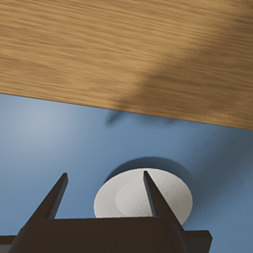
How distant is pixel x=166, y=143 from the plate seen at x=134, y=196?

4.2 inches

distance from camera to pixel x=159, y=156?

9.9 inches

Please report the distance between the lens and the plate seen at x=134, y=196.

10.8 inches

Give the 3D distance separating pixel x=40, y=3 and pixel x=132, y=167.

9.2 inches

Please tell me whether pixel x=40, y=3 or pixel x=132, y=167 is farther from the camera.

pixel x=132, y=167

